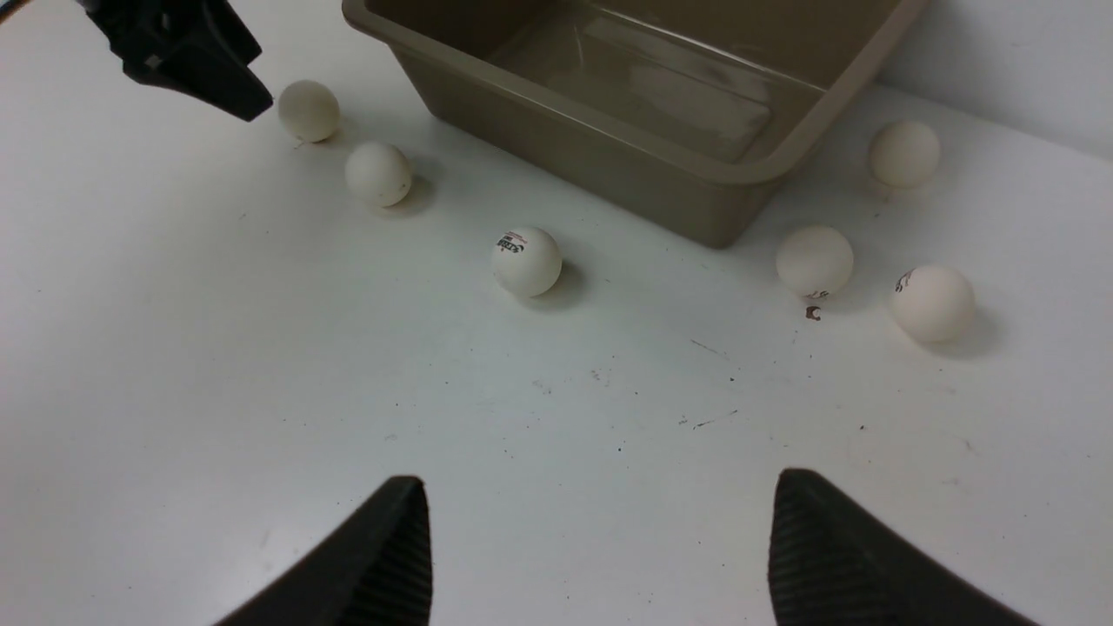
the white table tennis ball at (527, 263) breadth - 3.9 centimetres
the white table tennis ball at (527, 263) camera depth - 43.2 centimetres
